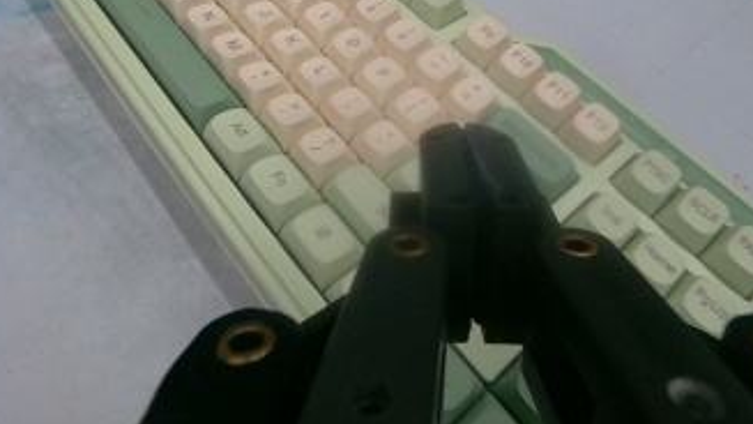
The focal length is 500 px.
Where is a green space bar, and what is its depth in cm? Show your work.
Location: (189, 79)
Edges: (127, 39), (165, 9)
Size in pixels = sqrt((165 - 127)^2 + (39 - 9)^2) = 48 px
Physical size ≈ 1.8 cm
Distance = focal length * physical size / size in pixels = 500 * 1.8 / 48 = 18.8 cm
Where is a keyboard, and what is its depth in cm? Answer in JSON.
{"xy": [286, 44], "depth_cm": 19.0}
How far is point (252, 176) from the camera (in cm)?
15.6
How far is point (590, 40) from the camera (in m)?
0.277
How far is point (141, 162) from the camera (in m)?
0.184
